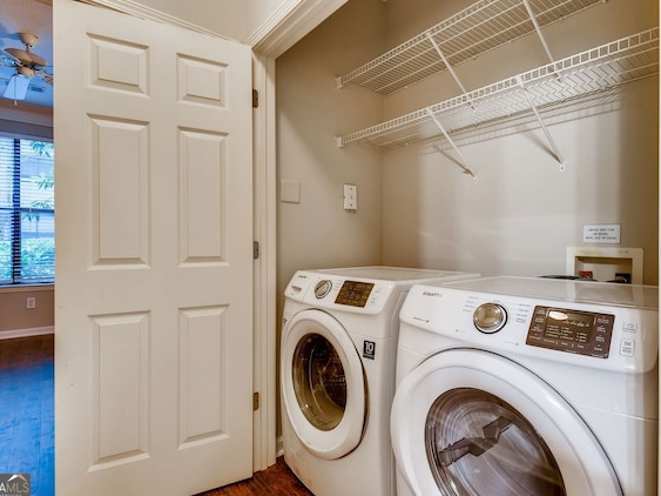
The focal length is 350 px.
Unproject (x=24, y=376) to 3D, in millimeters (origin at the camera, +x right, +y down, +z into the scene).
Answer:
(-2426, 1018, 2821)

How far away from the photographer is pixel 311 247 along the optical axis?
192cm

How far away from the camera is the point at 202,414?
4.91ft

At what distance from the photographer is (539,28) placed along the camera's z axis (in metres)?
1.34

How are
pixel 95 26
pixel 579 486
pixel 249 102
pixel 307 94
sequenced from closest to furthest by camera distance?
pixel 579 486
pixel 95 26
pixel 249 102
pixel 307 94

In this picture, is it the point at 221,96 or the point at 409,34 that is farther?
the point at 409,34

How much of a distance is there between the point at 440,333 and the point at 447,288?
144 millimetres

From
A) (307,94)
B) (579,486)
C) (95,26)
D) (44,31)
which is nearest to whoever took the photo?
(579,486)

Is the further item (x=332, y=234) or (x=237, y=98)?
(x=332, y=234)

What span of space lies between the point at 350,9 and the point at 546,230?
1652 mm

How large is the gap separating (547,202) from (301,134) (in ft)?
3.98

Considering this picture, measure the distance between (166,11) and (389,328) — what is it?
59.7 inches

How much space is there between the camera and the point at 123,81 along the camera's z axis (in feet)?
4.40

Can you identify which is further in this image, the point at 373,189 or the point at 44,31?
the point at 44,31

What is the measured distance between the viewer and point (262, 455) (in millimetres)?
1667

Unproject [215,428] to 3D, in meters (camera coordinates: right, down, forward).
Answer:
(-0.49, 0.77, 1.52)

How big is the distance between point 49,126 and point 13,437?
356cm

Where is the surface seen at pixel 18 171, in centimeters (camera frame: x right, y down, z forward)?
(-342, -84, 390)

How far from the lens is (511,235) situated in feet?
5.22

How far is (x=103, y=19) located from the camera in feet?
4.29

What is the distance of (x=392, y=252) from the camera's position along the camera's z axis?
219 cm

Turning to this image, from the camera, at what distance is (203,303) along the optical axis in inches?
58.9

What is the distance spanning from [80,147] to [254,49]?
846mm
